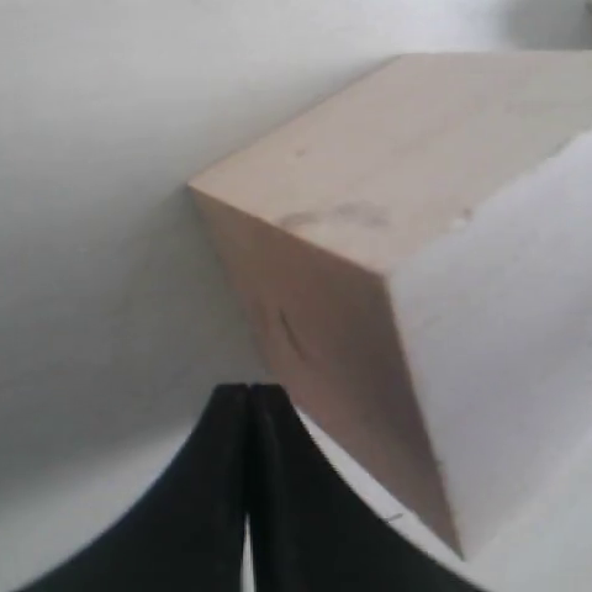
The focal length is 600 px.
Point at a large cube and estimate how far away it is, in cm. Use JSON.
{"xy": [429, 241], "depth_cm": 9.2}
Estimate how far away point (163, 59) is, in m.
0.147
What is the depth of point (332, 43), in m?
0.169
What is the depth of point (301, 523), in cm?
7.2
